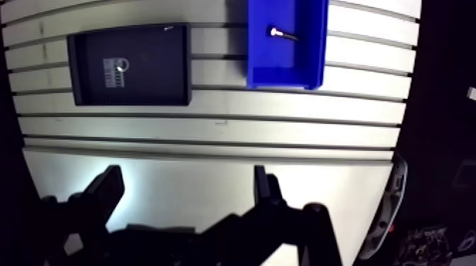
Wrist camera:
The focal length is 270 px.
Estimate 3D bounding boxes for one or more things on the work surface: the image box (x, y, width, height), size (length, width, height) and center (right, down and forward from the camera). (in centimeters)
- black plastic tray: [67, 23, 124, 82]; [20.5, 13.1, 3.0]; [-17.6, -10.5, 40.0] cm

